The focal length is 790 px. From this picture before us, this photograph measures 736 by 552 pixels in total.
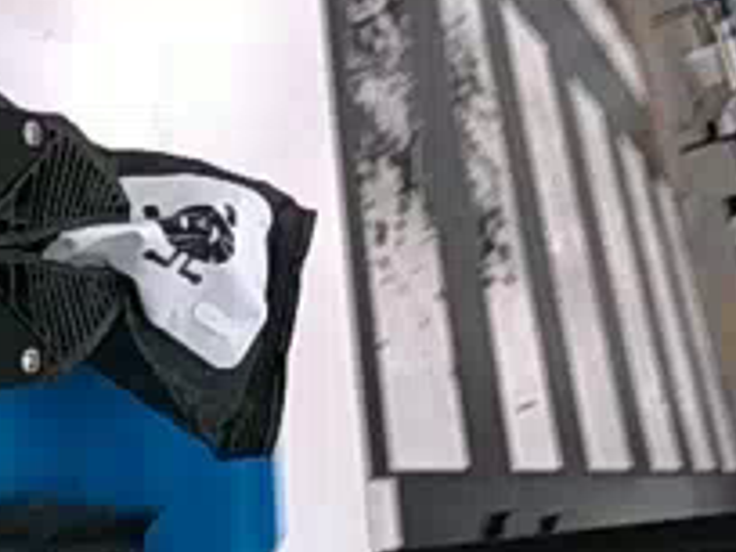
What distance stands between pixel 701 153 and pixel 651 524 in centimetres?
649.9

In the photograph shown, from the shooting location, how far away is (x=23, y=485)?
30.1cm

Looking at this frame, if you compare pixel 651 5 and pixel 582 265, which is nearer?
pixel 582 265

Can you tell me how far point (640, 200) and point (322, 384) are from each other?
5.305 meters

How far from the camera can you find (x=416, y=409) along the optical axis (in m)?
2.082

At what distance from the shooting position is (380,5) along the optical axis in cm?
258.0

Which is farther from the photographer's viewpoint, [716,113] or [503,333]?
[716,113]

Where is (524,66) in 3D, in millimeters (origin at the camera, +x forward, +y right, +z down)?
(3876, 787, -1050)

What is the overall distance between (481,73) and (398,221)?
4.157 feet

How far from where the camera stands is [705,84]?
24.338 feet

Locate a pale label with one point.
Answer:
(229,308)

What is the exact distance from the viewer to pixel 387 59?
2.502 metres

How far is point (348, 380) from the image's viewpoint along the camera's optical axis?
49.4 cm

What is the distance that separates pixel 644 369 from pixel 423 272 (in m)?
2.370

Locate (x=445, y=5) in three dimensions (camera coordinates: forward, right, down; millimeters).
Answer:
(3110, 313, -1093)

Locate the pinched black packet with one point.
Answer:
(286, 337)

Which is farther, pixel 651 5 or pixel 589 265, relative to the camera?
pixel 651 5

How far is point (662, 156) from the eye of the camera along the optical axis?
663.2 centimetres

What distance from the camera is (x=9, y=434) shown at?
0.301m
